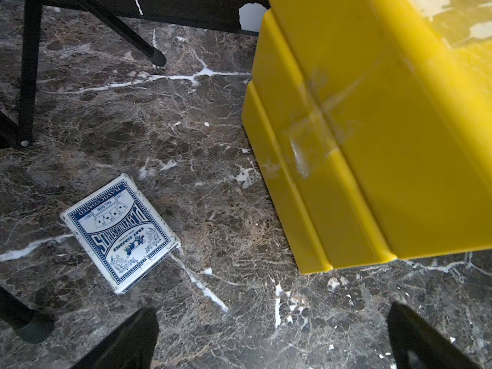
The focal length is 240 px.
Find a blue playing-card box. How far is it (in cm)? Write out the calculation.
Pixel: (120, 237)
Edges: (94, 192), (150, 269)
Size in the image = √((150 - 94)² + (269 - 192)²) = 95 px
Real size ≈ 9.1 cm
Depth = focal length · real size / size in the image = 240 · 9.1 / 95 = 23.0 cm
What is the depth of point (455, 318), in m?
0.299
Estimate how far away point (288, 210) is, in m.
0.258
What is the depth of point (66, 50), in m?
0.310
